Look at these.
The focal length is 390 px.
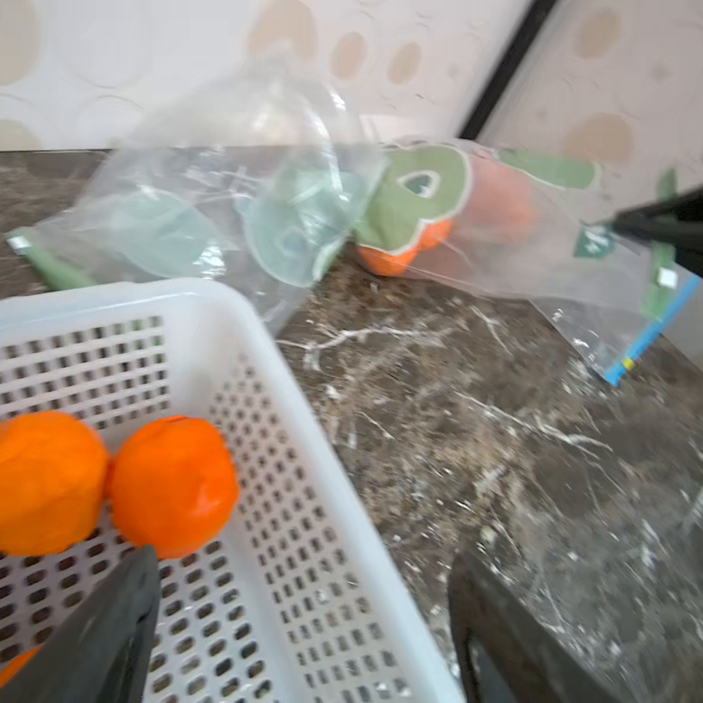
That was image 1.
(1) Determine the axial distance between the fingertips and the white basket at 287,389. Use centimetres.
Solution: about 12.0 cm
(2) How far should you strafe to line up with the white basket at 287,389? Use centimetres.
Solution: 0.6 cm left
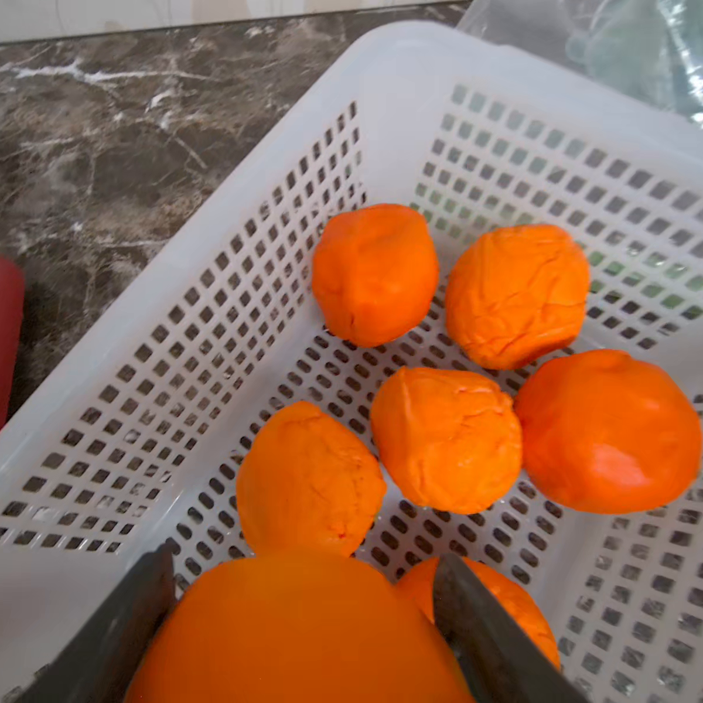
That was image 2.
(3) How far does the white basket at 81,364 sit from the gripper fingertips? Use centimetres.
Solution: about 11.2 cm
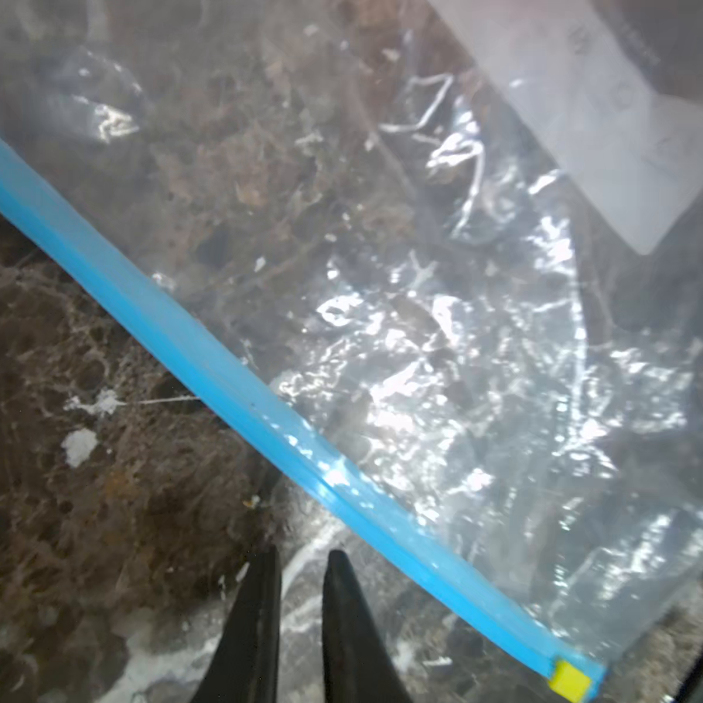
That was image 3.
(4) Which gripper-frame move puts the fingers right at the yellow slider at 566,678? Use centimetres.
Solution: 9.4 cm right, 7.0 cm down, 1.1 cm forward
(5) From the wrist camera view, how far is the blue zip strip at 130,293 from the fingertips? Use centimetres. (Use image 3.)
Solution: about 7.9 cm
